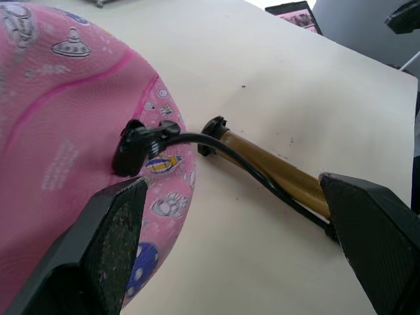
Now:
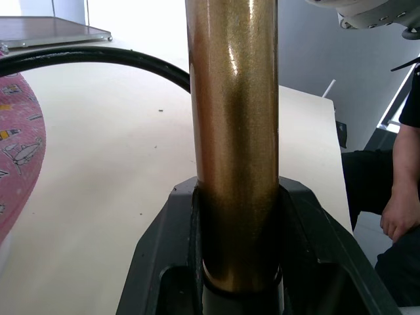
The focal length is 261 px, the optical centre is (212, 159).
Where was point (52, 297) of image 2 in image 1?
[190, 259]
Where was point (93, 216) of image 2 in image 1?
[205, 198]
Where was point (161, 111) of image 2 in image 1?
[245, 86]
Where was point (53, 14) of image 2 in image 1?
out of view
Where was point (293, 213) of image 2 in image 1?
on the gripper
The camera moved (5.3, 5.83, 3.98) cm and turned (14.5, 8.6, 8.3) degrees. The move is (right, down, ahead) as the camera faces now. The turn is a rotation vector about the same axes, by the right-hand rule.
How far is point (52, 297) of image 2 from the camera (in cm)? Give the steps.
In image 1: (190, 259)
Lens distortion: small
Corrected for the turn = (190, 259) rotated by (-14.5, -8.6, -8.3) degrees = (166, 354)
Parallax in x = 166 − 52 = 114 px
Pixels from centre = 166 − 212 = -46 px
Depth = (focal length × move right − pixels from centre × move ahead) ÷ parallax = (261 × 5.3 − (-46) × 3.98) ÷ 114 = (1383.3 − (-183.08)) ÷ 114 = 1566.38 ÷ 114 = 13.7 cm
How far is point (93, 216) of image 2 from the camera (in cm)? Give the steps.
In image 1: (205, 198)
Lens distortion: small
Corrected for the turn = (205, 198) rotated by (-14.5, -8.6, -8.3) degrees = (175, 274)
Parallax in x = 175 − 93 = 82 px
Pixels from centre = 175 − 212 = -37 px
Depth = (focal length × move right − pixels from centre × move ahead) ÷ parallax = (261 × 5.3 − (-37) × 3.98) ÷ 82 = (1383.3 − (-147.26)) ÷ 82 = 1530.56 ÷ 82 = 18.7 cm
